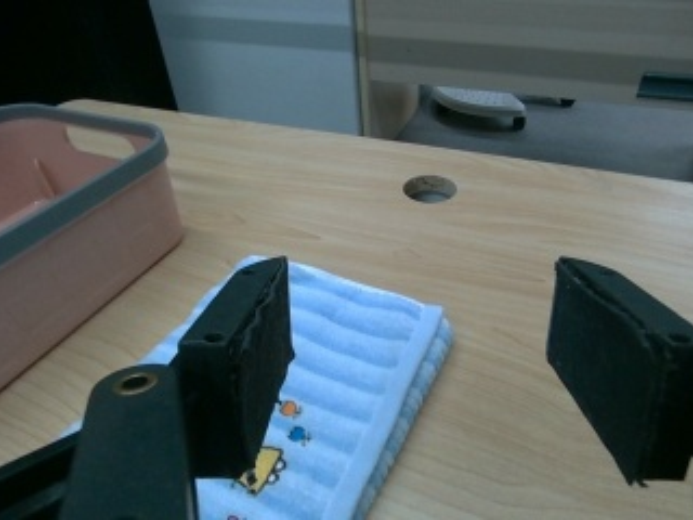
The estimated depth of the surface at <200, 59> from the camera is 1629 mm.
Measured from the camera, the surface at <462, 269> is 341 mm away.
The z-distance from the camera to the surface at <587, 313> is 82 mm.
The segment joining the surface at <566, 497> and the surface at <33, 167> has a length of 488 mm.
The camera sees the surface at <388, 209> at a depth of 411 mm.
